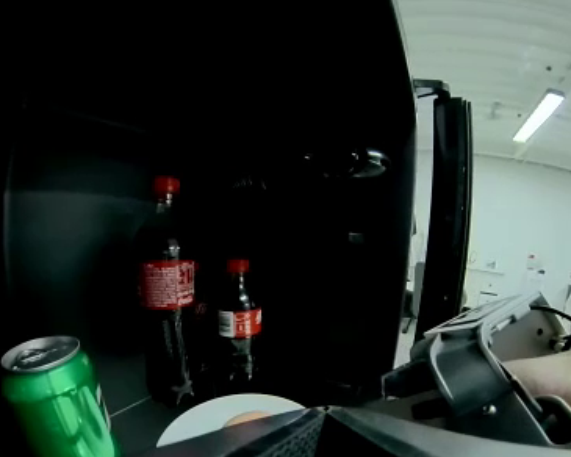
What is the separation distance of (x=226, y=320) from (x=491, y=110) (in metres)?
3.895

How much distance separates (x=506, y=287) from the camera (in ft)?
8.664

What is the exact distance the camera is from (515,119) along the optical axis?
7.751ft

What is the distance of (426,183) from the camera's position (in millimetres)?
3655

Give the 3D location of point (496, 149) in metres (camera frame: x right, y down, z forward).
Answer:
(3.322, -1.537, 3.067)

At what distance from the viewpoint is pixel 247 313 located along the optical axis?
0.274 metres

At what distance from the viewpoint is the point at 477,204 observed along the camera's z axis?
3199 mm

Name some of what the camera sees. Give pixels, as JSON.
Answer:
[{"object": "green can", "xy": [63, 409]}]

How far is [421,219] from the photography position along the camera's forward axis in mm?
3568

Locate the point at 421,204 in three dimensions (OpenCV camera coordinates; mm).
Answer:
(2219, -498, 3627)

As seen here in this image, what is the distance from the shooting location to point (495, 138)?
2969mm

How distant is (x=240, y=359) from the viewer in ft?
0.883
